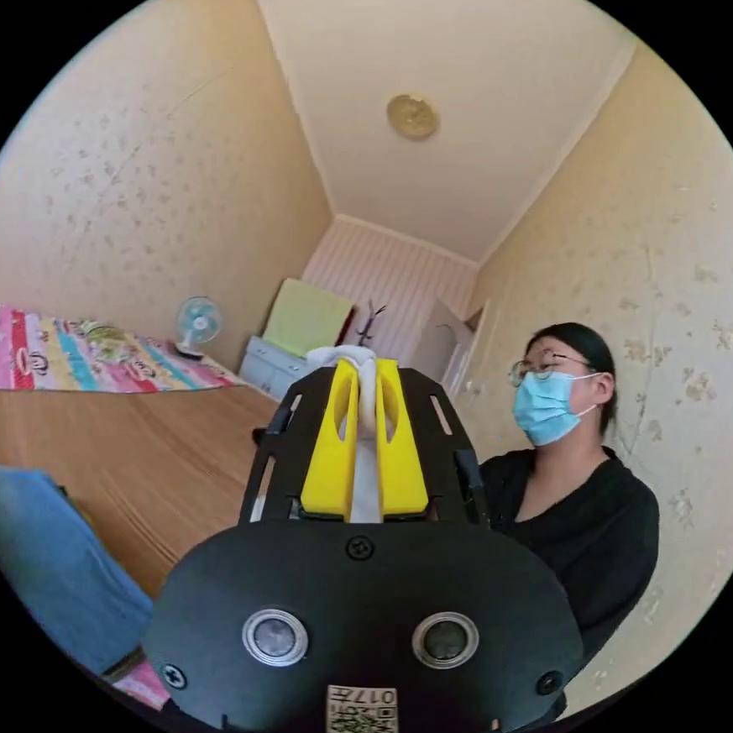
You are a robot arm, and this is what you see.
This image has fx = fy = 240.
### How far off is the spot at pixel (382, 300) from whoever took this picture?
[A] 7 feet [B] 11 feet
B

### Looking at this photo, is the spot at pixel (359, 288) farther from the camera than the spot at pixel (190, 328)?
[A] Yes [B] No
A

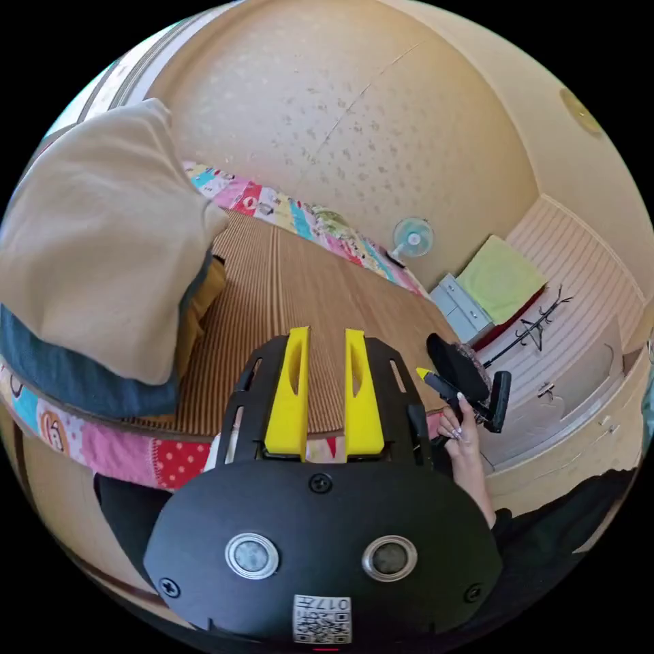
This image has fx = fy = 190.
### Looking at this photo, is the spot at pixel (475, 380) farther from the camera than the spot at pixel (271, 315)?
[A] No [B] Yes
B

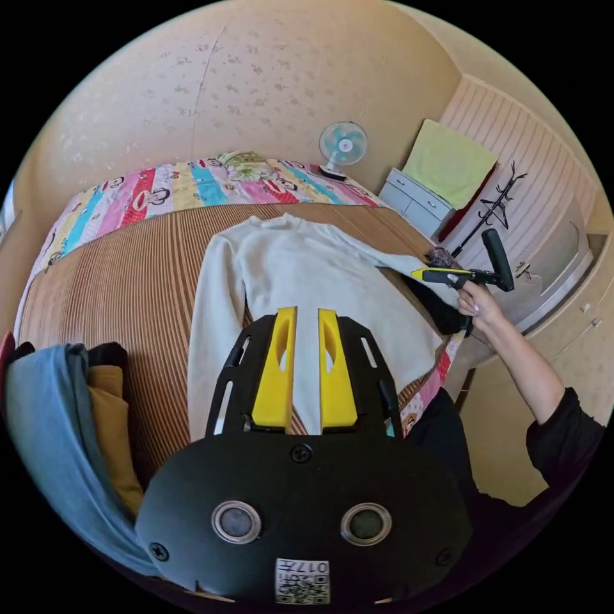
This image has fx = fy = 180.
### Looking at this photo, is the spot at pixel (372, 416) farther from the camera than the spot at pixel (429, 439)?
[A] No [B] Yes
A

